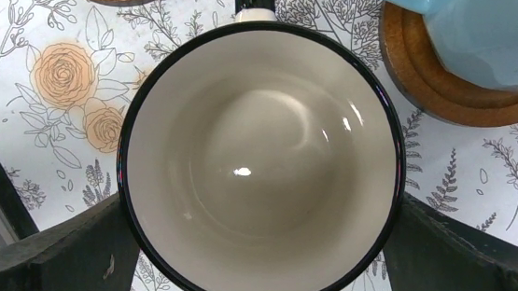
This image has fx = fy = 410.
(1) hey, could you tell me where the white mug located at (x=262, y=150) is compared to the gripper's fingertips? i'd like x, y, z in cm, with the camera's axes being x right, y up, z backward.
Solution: (0.1, 1.6, 0.2)
